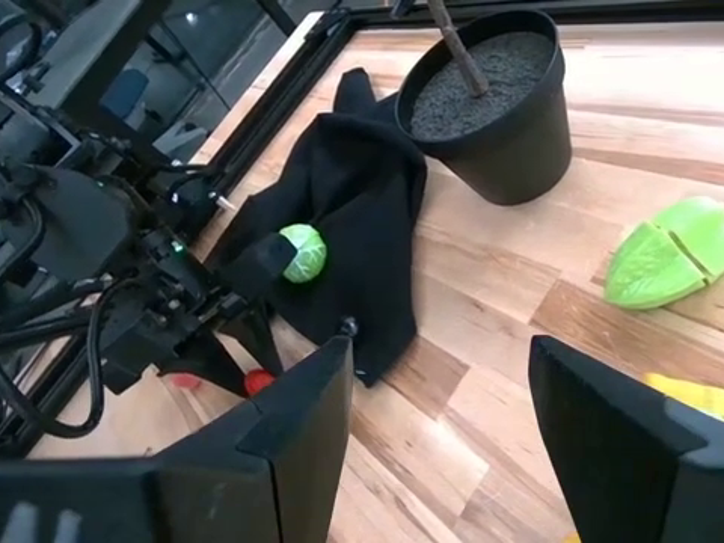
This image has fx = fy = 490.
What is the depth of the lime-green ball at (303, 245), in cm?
45.6
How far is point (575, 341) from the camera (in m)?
0.30
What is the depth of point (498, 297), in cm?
35.1
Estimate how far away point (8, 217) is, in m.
0.29
